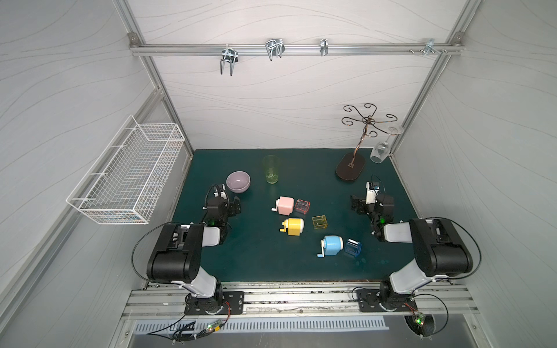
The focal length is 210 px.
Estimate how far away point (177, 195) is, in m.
1.107
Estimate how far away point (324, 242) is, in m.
0.823
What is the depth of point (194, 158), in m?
1.216
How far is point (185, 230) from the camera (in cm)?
53.2
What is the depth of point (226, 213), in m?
0.830
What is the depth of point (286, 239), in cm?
90.5
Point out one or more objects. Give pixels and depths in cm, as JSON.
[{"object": "yellow transparent tray", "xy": [321, 221], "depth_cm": 96.6}, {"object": "red transparent tray", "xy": [303, 208], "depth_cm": 99.5}, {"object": "lilac ceramic bowl", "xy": [238, 181], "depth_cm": 104.7}, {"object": "copper glass holder stand", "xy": [352, 165], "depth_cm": 114.4}, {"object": "green glass tumbler", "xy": [271, 169], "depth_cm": 101.5}, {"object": "white wire basket", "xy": [139, 161], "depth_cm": 75.6}]
